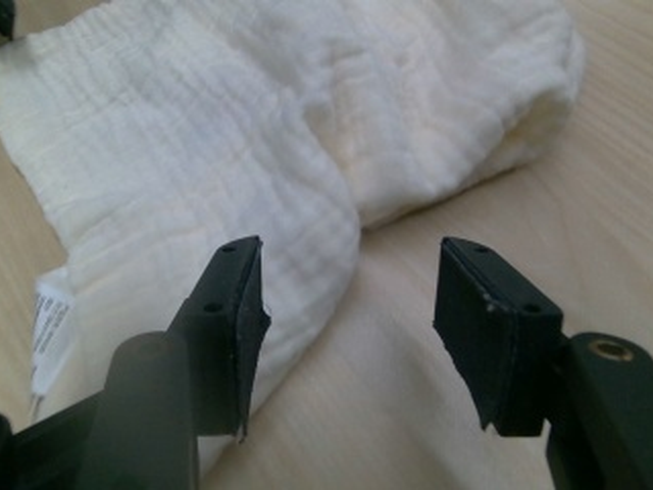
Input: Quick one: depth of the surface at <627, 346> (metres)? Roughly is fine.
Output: 0.07 metres
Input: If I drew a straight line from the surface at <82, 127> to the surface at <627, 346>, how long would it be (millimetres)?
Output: 200 millimetres
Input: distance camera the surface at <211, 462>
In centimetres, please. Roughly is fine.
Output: 12 centimetres
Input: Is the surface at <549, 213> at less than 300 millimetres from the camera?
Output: yes
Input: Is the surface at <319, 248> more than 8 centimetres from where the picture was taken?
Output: yes
